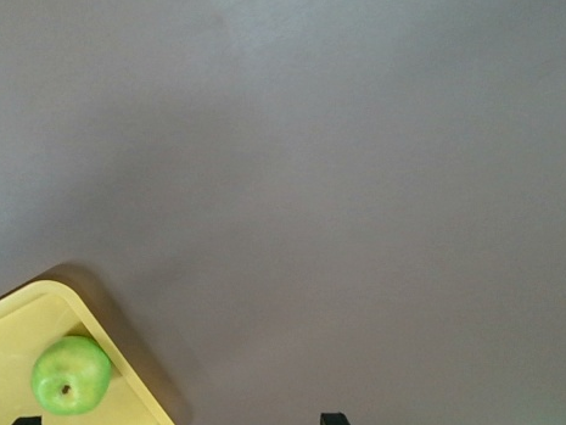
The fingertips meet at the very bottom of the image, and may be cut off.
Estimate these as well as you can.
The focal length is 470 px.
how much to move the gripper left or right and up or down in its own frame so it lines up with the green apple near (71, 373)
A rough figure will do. 5 in to the left; 4 in down
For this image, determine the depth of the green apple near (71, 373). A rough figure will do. Roughly 19 in
